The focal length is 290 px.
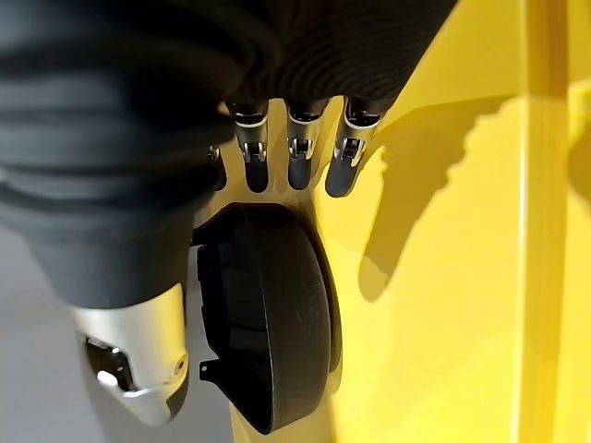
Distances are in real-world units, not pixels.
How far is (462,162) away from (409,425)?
14.9 centimetres

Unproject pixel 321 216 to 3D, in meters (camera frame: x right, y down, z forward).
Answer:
(0.029, -0.014, 0.208)

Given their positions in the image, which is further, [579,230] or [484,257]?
[484,257]

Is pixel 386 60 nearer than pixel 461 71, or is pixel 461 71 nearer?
pixel 386 60

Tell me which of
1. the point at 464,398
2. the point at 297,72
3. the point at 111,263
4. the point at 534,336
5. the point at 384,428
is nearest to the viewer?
the point at 111,263

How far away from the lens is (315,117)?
0.126m

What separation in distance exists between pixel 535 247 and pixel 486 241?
0.015 meters

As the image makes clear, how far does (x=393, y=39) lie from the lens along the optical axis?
0.068 meters

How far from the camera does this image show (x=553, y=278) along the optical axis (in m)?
0.095

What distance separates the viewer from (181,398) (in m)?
0.094

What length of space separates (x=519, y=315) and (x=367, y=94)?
9.5cm

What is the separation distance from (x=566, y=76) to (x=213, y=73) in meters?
0.102

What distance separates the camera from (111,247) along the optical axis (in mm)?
54

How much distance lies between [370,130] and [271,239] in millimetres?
111

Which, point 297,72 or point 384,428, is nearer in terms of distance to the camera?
point 297,72

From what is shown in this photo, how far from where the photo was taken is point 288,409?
0.677ft

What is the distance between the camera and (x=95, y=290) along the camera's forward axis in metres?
0.060

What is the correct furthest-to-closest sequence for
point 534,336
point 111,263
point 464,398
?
point 464,398 > point 534,336 > point 111,263

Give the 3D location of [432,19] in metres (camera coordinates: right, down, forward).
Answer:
(0.033, -0.047, 0.063)

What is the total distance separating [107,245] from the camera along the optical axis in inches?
2.12

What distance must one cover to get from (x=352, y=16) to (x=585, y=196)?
0.287ft

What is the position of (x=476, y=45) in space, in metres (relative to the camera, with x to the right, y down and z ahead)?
(0.068, -0.067, 0.101)

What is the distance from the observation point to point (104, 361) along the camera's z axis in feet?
0.245
